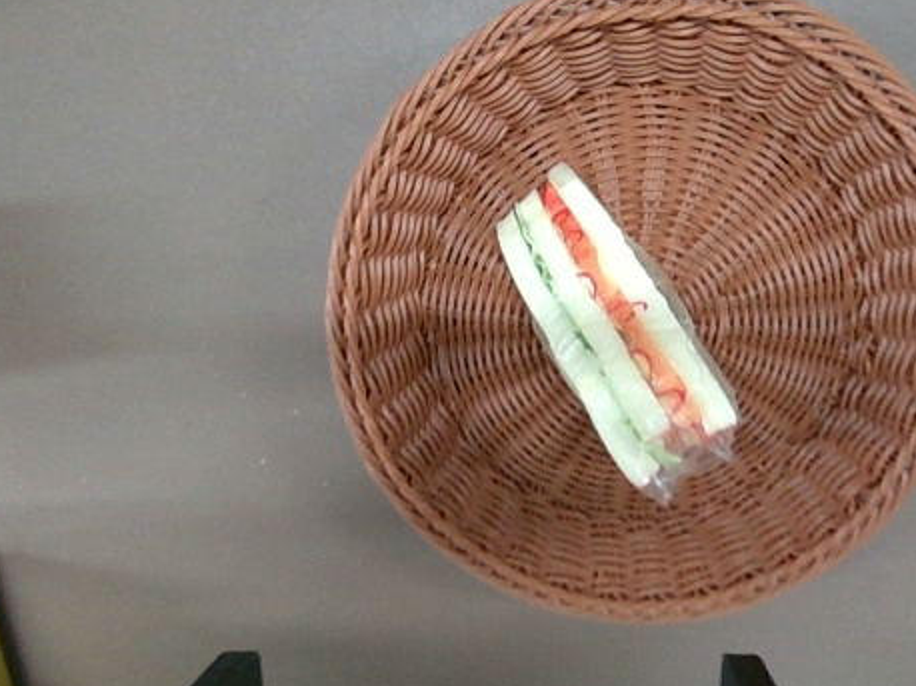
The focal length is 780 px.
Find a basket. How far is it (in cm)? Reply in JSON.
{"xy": [431, 427], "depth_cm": 39.6}
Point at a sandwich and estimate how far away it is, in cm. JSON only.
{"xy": [615, 335], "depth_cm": 30.5}
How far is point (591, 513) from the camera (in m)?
0.42
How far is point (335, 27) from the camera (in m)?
0.36
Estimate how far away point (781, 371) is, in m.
0.40
